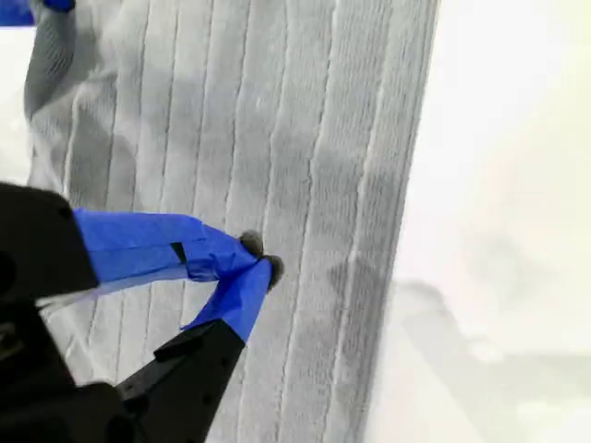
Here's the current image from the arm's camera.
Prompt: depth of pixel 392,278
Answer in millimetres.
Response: Roughly 166 millimetres

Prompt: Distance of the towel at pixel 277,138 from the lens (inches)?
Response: Roughly 7.6 inches

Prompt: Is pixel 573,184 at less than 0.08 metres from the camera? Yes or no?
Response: No

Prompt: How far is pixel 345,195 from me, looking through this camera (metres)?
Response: Roughly 0.175 metres

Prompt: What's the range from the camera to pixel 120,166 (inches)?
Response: Roughly 9.6 inches

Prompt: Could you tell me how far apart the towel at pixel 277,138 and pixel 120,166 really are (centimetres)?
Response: Roughly 10.7 centimetres

